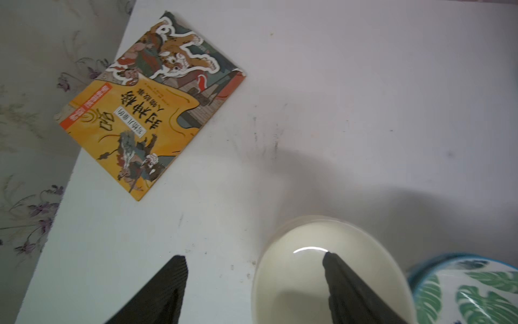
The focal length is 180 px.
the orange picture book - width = 9.0 in.
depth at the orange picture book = 10.6 in.
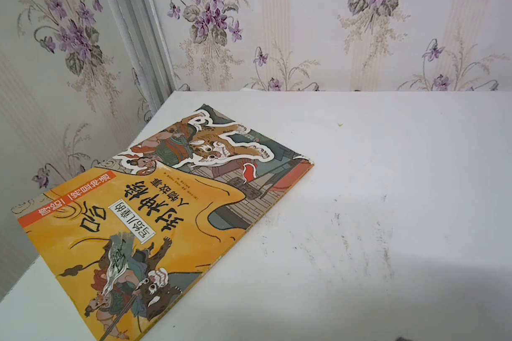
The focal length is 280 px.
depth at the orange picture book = 9.6 in.
